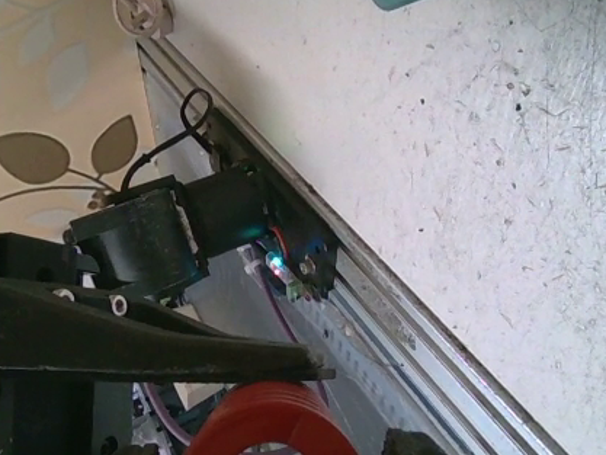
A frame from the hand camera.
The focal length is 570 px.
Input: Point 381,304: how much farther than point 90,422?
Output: About 20.8 cm.
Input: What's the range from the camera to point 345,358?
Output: About 44.4 cm.
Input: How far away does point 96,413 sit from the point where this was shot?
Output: About 16.3 cm.
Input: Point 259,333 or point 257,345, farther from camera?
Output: Point 259,333.
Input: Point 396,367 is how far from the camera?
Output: About 37.5 cm.
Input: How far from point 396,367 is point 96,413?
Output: About 24.9 cm.
